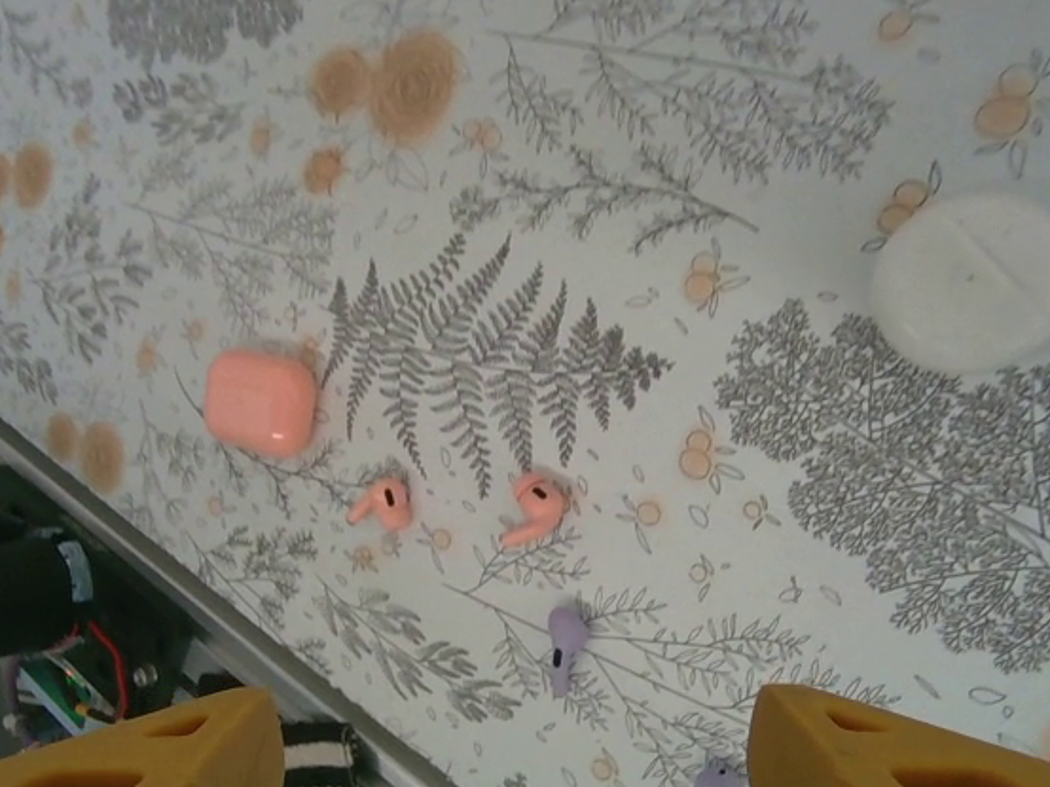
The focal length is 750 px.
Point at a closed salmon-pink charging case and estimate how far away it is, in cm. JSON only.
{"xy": [260, 401], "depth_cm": 33.0}
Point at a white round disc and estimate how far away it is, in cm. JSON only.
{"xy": [977, 281], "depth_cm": 19.8}
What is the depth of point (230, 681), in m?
0.36
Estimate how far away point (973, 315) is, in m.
0.20
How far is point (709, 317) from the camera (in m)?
0.25
